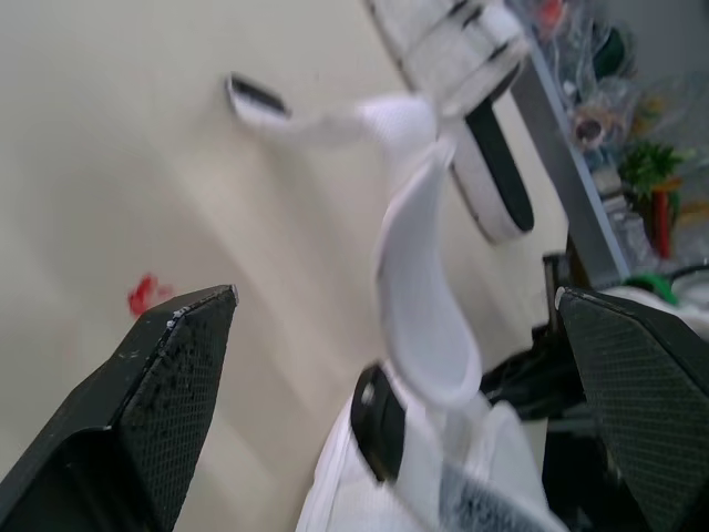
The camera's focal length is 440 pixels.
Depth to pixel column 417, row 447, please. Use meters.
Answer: 0.103 m
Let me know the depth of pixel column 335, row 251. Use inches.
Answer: 6.8 in
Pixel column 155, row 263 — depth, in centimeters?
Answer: 11.5 cm
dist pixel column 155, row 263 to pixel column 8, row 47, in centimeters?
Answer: 6.0 cm
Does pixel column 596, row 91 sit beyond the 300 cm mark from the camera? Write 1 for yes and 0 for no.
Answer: 0
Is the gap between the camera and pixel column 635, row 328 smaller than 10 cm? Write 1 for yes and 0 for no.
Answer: 1
